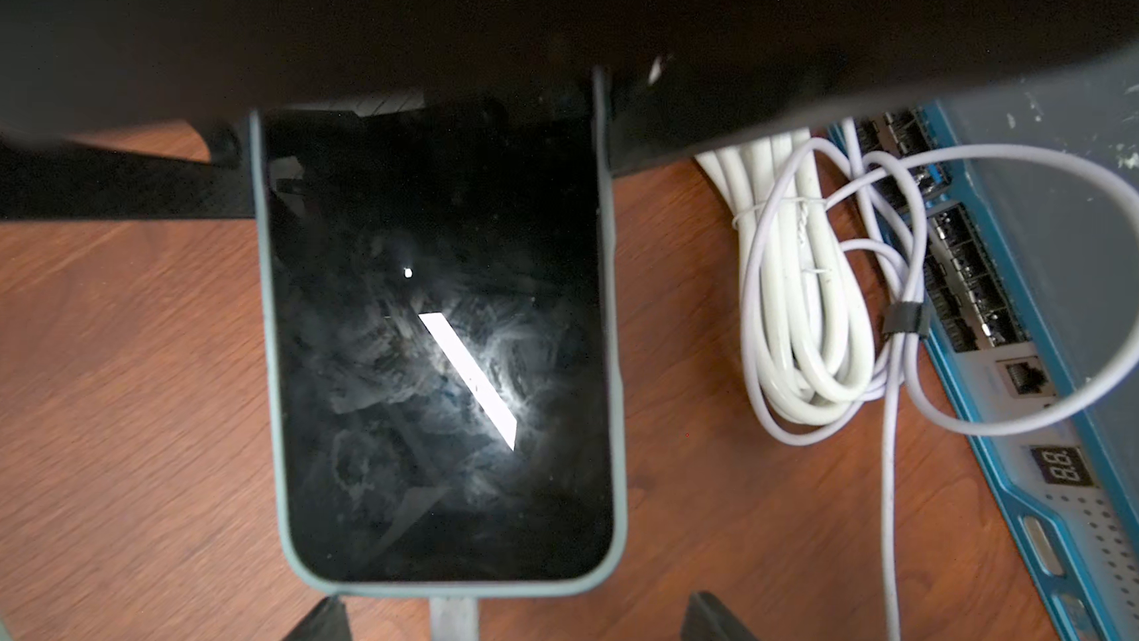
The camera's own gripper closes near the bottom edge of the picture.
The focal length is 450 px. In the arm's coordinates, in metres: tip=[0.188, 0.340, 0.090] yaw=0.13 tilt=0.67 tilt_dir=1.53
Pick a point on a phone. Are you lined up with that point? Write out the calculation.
Phone: pixel (442, 339)
Going straight down, the gripper lands at: (500, 557)
Offset right in the image ≈ -0.021 m
Offset up in the image ≈ 0.055 m
Image right, in the arm's axes = (cos(yaw), sin(yaw)) = (cos(0.13), sin(0.13)) = (0.992, 0.130)
Image up, in the arm's axes = (-sin(yaw), cos(yaw)) = (-0.130, 0.992)
Move = offset right · image right + offset up · image up = -0.021 · (0.992, 0.130) + 0.055 · (-0.130, 0.992) = (-0.028, 0.052) m
Target = tip + move = (0.188, 0.340) + (-0.028, 0.052) = (0.160, 0.392) m
Length of the move = √((-0.028)² + 0.052²) = 0.059 m
Lined up (within 0.02 m)? 0.059 ≥ 0.02, so no
